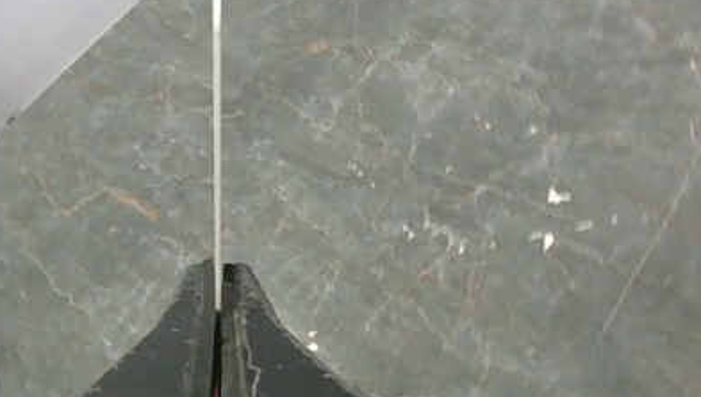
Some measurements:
is the surface at [412, 113] more distant from the lens than the surface at [603, 315]

yes

Find the distance between the surface at [330, 248] and the camera. Give it in mm. Tell me briefly.

About 445 millimetres from the camera.

Please report the distance between the lens and the surface at [189, 248]. Give it in mm. Tell me briefly.

About 502 millimetres.

I'd like the distance from the camera to the surface at [550, 374]. Give it in mm. Tell me briefly.

It's about 347 millimetres away.

Is it the case that the surface at [537, 328] is closer to the camera than the surface at [31, 239]?

yes

